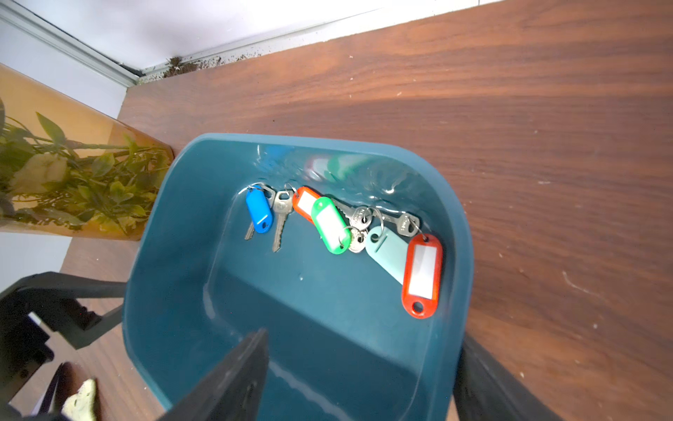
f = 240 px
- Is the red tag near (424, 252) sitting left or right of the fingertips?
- right
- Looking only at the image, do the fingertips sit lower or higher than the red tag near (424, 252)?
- lower
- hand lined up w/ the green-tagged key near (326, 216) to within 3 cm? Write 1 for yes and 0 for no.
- 1
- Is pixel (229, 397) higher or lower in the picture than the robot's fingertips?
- lower
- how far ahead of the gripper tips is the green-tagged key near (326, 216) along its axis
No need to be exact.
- 10 cm
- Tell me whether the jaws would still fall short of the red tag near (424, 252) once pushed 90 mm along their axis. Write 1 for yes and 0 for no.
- 0
